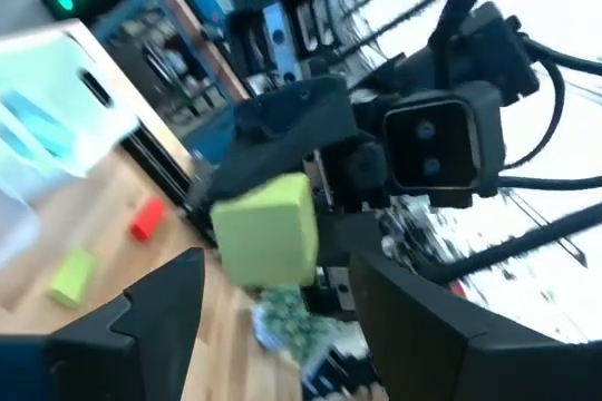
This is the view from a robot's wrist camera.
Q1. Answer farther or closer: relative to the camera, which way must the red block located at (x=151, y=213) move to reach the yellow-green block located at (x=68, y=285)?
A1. Closer

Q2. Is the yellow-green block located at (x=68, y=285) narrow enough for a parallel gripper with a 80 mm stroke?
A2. Yes

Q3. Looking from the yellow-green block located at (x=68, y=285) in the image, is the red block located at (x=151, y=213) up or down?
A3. Up

